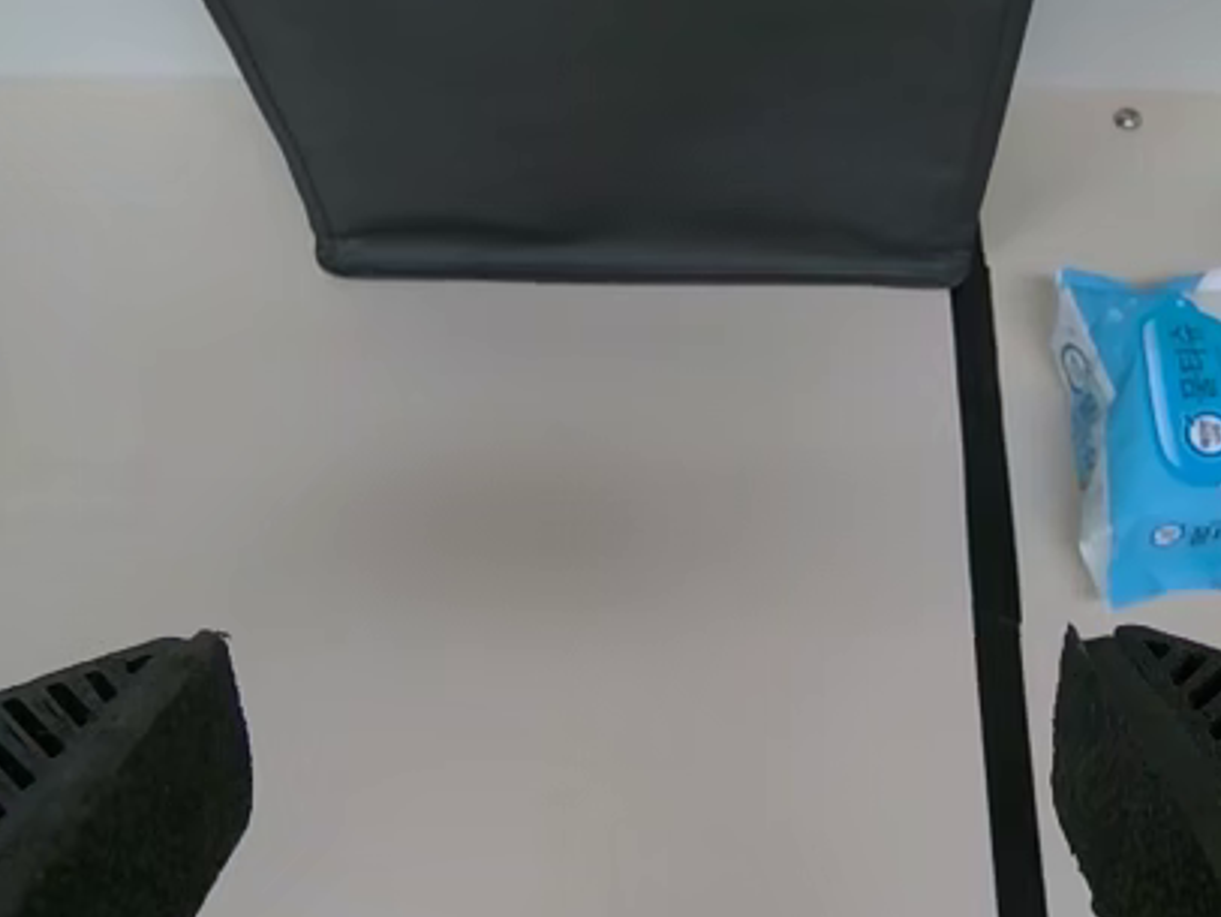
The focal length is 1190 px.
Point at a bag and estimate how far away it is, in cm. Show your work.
Pixel: (615, 109)
Opposite edges: (245, 78), (1011, 78)
Size in pixels = 1011 - 245 = 766 px
Real size: about 29.1 cm
Distance = focal length * real size / size in pixels = 1190 * 29.1 / 766 = 45.2 cm
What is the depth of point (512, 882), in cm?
42.8
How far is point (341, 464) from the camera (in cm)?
49.9
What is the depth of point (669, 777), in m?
0.445
